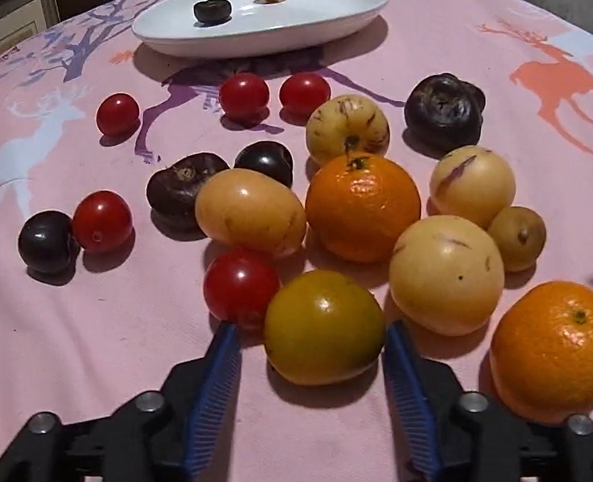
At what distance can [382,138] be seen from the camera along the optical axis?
0.170 m

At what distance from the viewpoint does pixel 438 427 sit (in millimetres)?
70

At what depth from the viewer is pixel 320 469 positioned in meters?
0.100

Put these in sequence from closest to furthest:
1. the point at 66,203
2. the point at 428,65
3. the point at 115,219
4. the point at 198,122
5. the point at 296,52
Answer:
the point at 115,219
the point at 66,203
the point at 198,122
the point at 428,65
the point at 296,52

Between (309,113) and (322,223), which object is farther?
(309,113)

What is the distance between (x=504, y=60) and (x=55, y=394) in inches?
15.53

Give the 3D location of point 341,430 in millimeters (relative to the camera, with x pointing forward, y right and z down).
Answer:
(109, 14, 60)

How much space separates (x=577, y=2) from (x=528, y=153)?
5.223 ft

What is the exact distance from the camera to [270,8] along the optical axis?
1.213 feet

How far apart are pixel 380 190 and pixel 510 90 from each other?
0.196m

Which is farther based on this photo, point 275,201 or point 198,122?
point 198,122

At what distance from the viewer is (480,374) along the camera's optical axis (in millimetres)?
115

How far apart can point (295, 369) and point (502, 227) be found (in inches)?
3.80

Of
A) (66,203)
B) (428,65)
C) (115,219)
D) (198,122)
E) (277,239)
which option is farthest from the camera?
(428,65)

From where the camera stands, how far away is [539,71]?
263 millimetres

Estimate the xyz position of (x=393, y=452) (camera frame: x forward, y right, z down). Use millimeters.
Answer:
(101, 30, 66)

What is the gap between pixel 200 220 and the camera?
13.7cm

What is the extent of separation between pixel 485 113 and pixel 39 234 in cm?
27.1

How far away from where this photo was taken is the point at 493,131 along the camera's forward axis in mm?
207

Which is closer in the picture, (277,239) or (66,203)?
(277,239)

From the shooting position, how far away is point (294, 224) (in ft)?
0.449

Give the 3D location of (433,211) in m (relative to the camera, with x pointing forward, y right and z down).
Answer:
(0.167, 0.064, -0.014)

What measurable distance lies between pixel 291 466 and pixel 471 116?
7.36 inches
